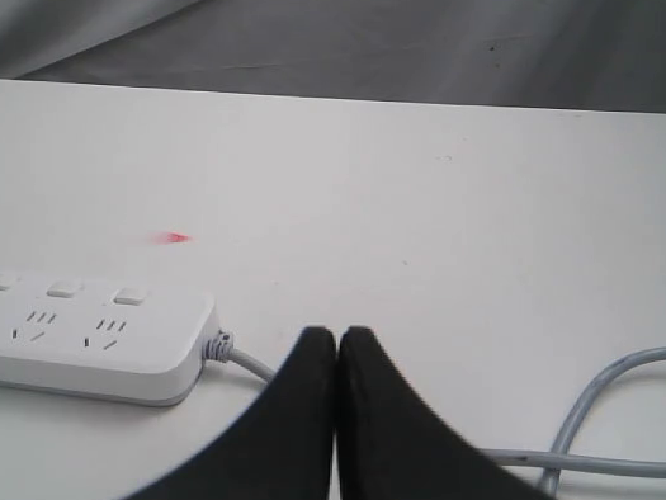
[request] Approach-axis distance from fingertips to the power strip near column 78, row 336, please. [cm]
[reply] 20.1
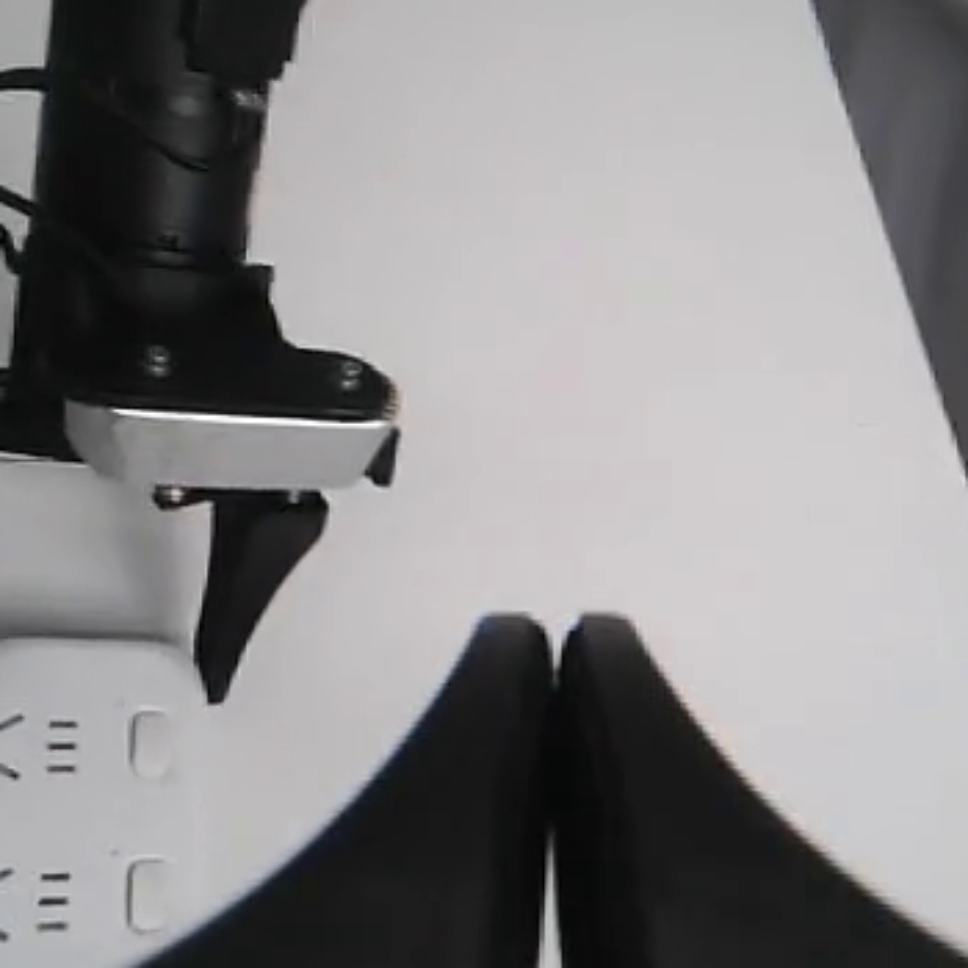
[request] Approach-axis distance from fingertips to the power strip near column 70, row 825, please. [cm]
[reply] 21.8
